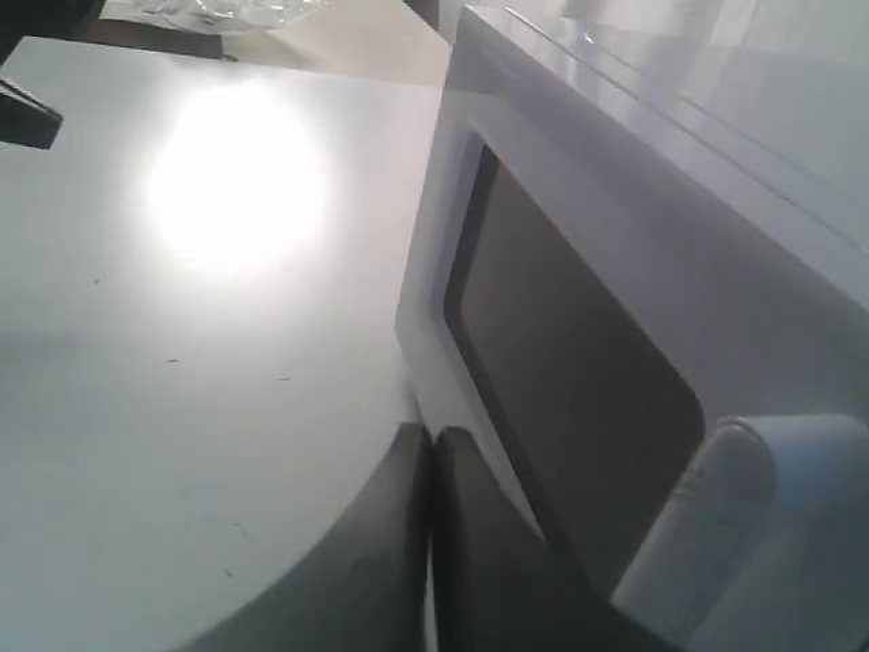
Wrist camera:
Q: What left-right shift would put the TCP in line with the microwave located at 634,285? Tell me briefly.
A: About 68mm to the right.
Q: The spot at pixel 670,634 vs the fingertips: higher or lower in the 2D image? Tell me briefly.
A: The spot at pixel 670,634 is lower in the 2D image.
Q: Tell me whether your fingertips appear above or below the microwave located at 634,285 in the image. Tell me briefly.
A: In the image, the fingertips are below the microwave located at 634,285.
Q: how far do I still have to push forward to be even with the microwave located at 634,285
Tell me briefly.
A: Approximately 112mm.
